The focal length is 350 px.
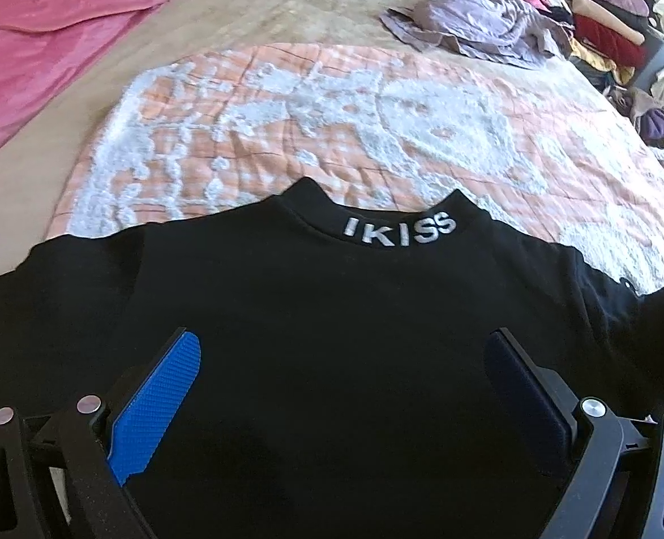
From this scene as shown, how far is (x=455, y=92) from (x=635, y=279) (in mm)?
355

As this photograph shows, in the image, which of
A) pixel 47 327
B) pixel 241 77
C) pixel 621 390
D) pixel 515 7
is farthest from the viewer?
pixel 515 7

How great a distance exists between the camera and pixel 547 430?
6.7 centimetres

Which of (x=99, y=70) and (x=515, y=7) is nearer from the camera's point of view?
(x=99, y=70)

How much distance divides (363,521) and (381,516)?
1.0 centimetres

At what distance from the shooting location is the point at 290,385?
19.2 centimetres

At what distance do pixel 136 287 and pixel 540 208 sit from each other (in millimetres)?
378

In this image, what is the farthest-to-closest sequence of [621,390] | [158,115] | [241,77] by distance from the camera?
[241,77]
[158,115]
[621,390]

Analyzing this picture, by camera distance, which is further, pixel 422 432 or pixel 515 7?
pixel 515 7

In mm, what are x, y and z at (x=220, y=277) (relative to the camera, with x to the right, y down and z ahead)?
(-72, 6, 218)

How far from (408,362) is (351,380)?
3.8cm

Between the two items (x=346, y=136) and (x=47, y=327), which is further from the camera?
(x=346, y=136)

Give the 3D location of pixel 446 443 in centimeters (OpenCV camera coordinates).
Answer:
(6.7, 10.5, 18.2)

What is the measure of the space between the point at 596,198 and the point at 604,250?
9.9cm

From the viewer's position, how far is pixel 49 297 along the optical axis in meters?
0.175

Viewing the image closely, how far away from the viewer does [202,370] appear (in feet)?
0.611

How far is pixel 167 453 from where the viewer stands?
0.513 feet

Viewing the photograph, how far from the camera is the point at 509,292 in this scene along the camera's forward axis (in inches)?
9.51

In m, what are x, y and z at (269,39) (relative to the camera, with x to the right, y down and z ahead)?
(-0.109, -0.387, 0.491)

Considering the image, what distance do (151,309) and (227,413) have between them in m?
0.080

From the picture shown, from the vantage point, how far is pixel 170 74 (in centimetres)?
33.9

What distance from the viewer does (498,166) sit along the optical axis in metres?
0.352

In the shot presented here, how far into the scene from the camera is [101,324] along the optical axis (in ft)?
0.604
